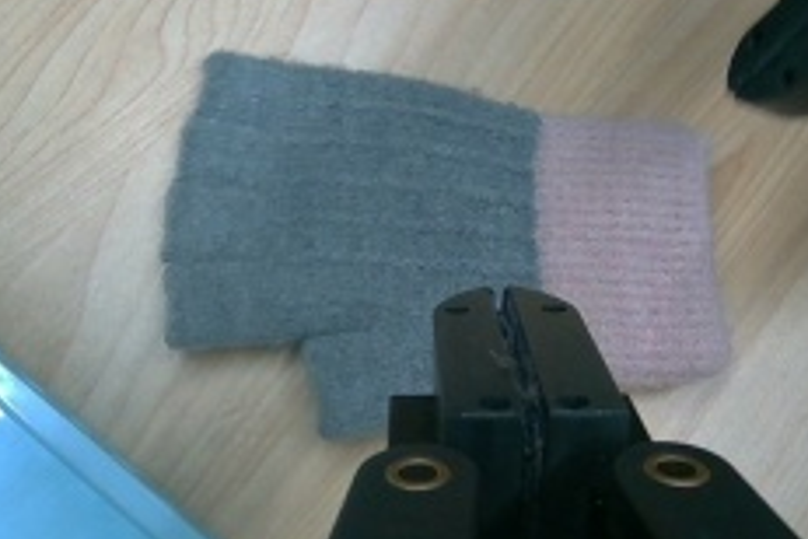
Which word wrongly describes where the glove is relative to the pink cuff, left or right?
Right

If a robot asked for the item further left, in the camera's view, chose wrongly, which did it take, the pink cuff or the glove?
The pink cuff

